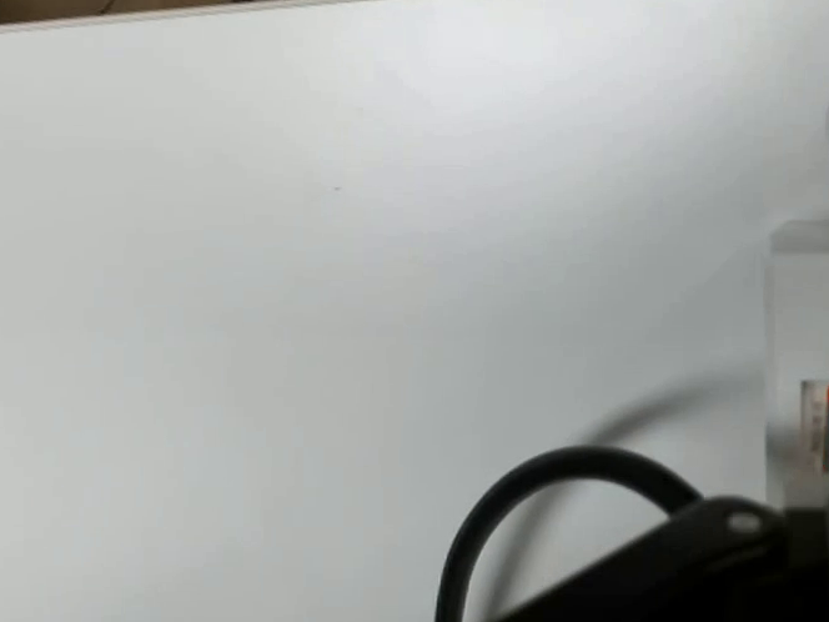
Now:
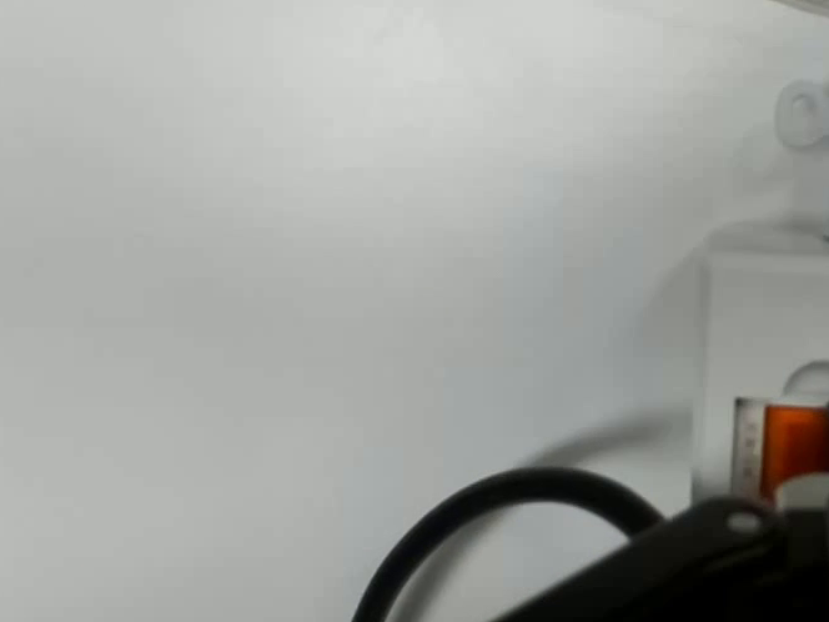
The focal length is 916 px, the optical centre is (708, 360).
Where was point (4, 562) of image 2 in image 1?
[327, 547]
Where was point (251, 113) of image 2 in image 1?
[602, 142]
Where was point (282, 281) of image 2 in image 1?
[616, 296]
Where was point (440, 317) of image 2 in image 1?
[762, 331]
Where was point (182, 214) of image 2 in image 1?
[527, 234]
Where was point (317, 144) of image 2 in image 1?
[662, 171]
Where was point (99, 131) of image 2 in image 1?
[456, 158]
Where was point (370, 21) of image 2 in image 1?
[724, 59]
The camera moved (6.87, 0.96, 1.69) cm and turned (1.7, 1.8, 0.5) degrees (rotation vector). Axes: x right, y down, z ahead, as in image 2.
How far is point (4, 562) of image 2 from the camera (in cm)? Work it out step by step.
Same point in image 1: (327, 547)
Lens distortion: small
Without the rotation = (327, 547) rotated by (-1.7, -1.8, -0.5) degrees = (292, 582)
Disparity in x = 292 - 4 = 288 px
Pixels from centre = 292 - 708 = -416 px
Depth = (focal length * move right - pixels from centre * move ahead) / disparity = (916 * 6.87 - (-416) * 1.69) / 288 = (6292.92 - (-703.04)) / 288 = 6995.96 / 288 = 24.3 cm
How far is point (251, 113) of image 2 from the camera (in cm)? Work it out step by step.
Same point in image 1: (602, 142)
Lens distortion: small
Without the rotation = (602, 142) rotated by (-1.7, -1.8, -0.5) degrees = (572, 171)
Disparity in x = 572 - 251 = 321 px
Pixels from centre = 572 - 708 = -136 px
Depth = (focal length * move right - pixels from centre * move ahead) / disparity = (916 * 6.87 - (-136) * 1.69) / 321 = (6292.92 - (-229.84)) / 321 = 6522.76 / 321 = 20.3 cm
